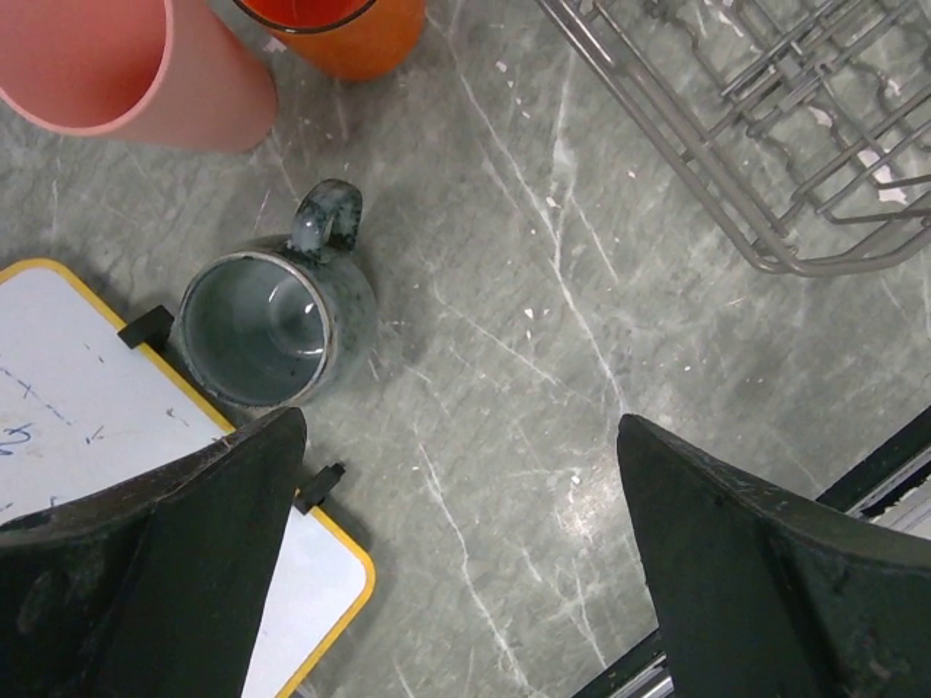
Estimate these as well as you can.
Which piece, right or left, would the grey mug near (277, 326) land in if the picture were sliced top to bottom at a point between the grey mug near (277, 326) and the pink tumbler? right
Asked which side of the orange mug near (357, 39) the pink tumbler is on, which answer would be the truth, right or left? left
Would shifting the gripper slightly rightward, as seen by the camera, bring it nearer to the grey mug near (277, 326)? no
